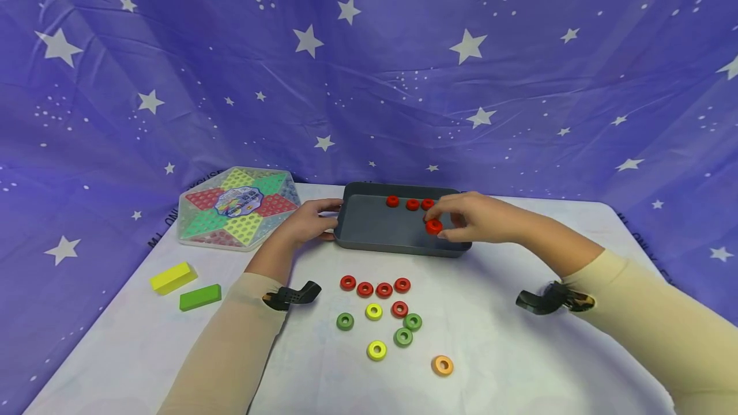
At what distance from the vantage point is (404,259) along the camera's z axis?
52.1 cm

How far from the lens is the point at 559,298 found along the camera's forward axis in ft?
1.093

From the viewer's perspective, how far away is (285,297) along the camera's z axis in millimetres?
395

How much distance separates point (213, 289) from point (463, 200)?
0.443 meters

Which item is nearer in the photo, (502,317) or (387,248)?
(502,317)

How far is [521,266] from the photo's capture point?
0.517 meters

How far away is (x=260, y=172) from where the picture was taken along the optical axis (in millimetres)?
678

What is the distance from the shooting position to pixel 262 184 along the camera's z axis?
2.166ft

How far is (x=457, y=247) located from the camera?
1.754 ft

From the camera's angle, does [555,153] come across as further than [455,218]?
Yes

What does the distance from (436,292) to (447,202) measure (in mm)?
192

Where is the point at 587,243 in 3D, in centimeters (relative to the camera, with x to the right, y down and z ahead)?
(26.8, 4.9, 32.2)

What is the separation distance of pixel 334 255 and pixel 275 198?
215 millimetres

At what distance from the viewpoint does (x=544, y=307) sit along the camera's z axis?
34.5 centimetres

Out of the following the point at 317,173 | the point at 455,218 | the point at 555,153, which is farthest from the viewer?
the point at 317,173

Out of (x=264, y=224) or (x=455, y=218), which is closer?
(x=455, y=218)

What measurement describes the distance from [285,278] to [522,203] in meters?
0.567

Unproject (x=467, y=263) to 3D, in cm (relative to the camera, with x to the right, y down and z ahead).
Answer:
(19.8, 12.3, 52.3)

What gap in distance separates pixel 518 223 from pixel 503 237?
0.027 m

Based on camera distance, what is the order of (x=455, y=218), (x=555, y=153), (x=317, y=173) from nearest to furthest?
(x=455, y=218) < (x=555, y=153) < (x=317, y=173)

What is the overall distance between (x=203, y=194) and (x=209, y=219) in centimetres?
9.2

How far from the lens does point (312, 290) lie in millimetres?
411

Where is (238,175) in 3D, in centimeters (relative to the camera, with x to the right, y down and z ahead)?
(-32.9, -9.1, 66.7)
